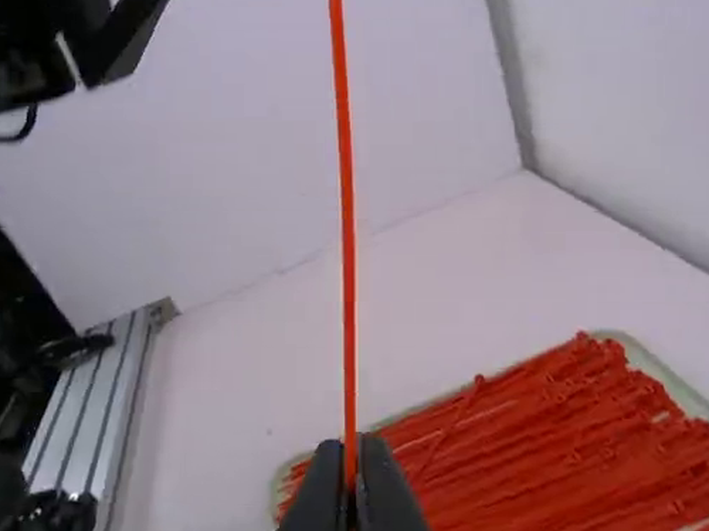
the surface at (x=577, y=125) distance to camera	0.76 metres
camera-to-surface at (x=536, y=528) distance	0.41 metres
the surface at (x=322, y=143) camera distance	0.83 metres
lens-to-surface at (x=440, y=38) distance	0.80 metres
